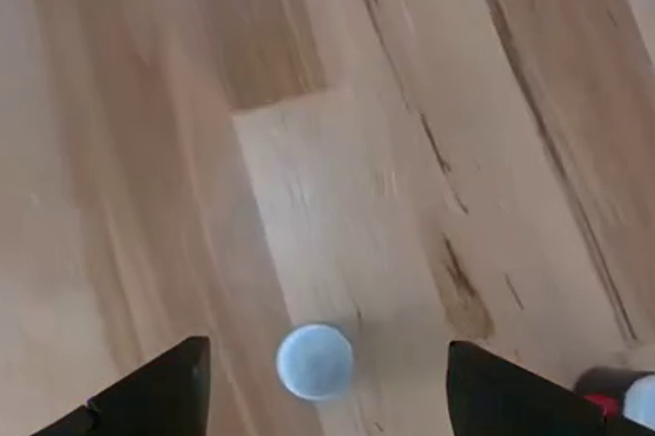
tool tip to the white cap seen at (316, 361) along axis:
0.7 cm
